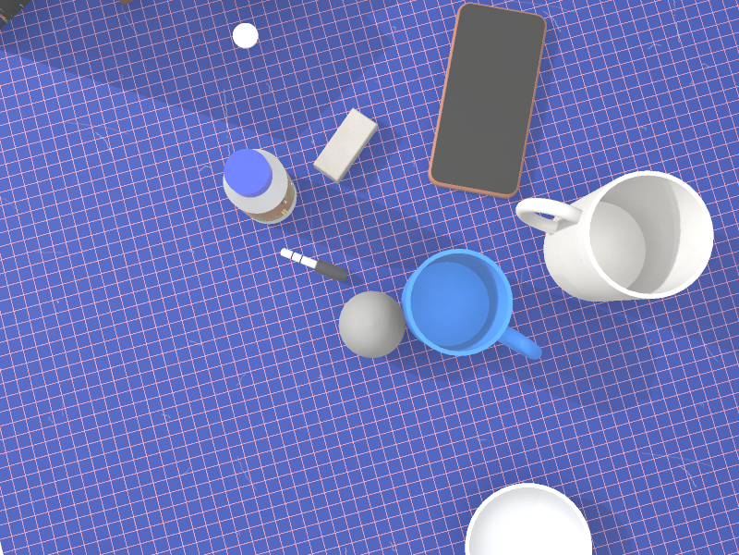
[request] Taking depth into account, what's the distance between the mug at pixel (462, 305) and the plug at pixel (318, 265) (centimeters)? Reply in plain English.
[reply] 12 centimeters
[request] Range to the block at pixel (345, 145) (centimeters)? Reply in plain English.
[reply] The block at pixel (345, 145) sits about 50 centimeters away.
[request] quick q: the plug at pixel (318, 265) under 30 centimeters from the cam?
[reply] no
